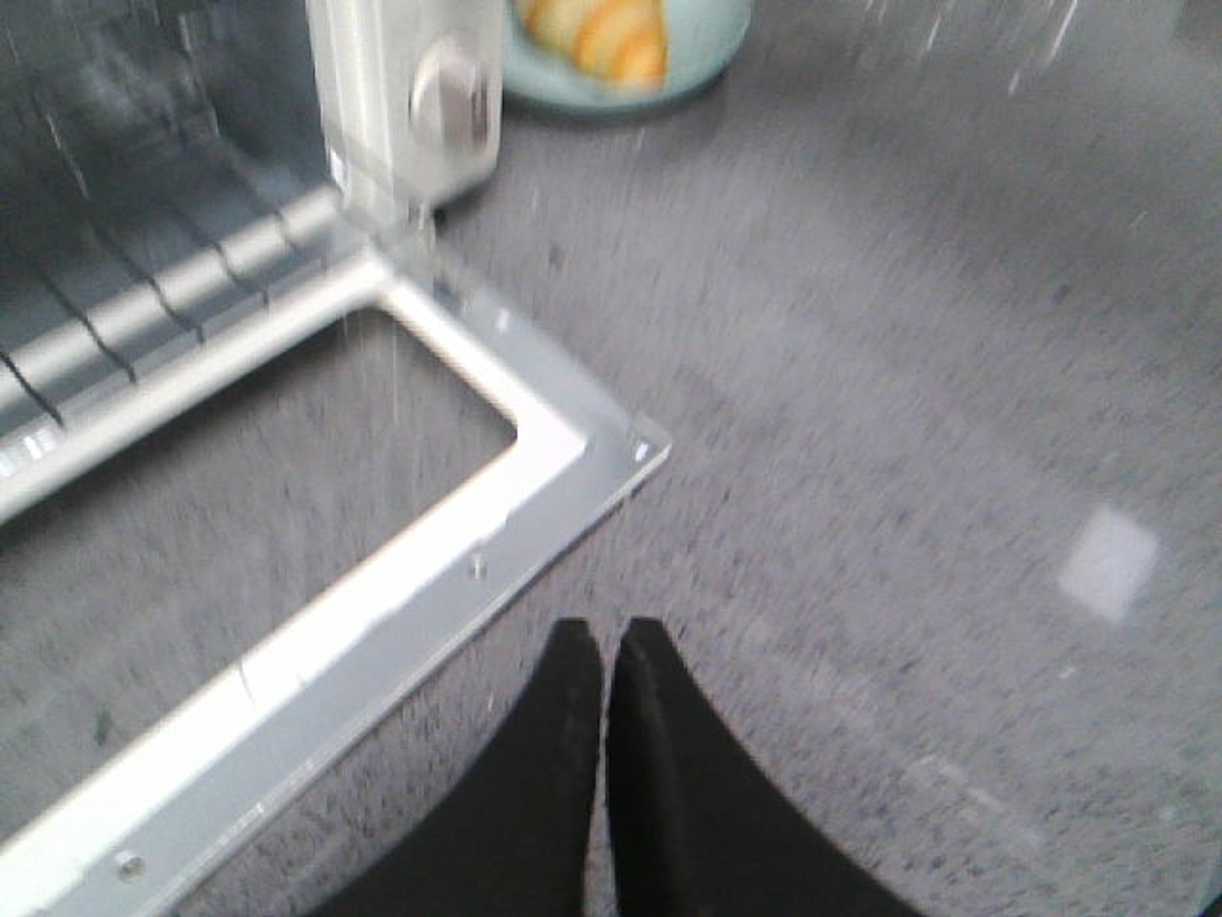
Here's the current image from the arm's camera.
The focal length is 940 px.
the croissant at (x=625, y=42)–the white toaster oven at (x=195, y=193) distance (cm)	23.4
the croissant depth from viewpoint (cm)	49.5
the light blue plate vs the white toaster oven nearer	white toaster oven
